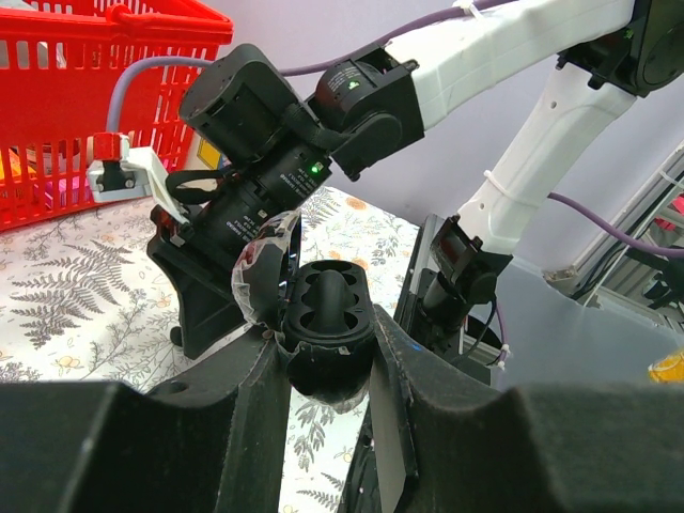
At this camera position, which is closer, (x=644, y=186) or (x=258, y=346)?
(x=258, y=346)

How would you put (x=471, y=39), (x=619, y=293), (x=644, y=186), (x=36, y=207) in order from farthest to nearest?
(x=619, y=293) → (x=644, y=186) → (x=36, y=207) → (x=471, y=39)

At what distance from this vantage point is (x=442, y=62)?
297mm

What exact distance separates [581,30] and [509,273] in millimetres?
498

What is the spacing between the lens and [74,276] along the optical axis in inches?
17.35

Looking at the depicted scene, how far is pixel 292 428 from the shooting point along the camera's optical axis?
73 millimetres

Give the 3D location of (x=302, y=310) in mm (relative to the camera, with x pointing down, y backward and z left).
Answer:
(13, -109, 8)

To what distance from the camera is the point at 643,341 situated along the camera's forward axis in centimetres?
72.3

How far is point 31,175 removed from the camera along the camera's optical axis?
0.431m

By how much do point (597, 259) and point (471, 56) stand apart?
0.578 metres

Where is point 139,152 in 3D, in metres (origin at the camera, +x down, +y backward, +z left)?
(-0.078, -0.303, 0.141)

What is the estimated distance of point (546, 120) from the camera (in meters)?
0.393

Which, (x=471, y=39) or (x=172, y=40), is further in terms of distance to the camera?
(x=172, y=40)

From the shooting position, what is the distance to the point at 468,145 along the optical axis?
0.727 m

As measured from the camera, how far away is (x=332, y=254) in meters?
0.620

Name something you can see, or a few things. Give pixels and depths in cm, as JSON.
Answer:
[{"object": "black charging case", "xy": [326, 326], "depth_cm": 10.3}]

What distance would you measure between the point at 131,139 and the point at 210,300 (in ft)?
0.880

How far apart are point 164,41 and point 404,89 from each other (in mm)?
286
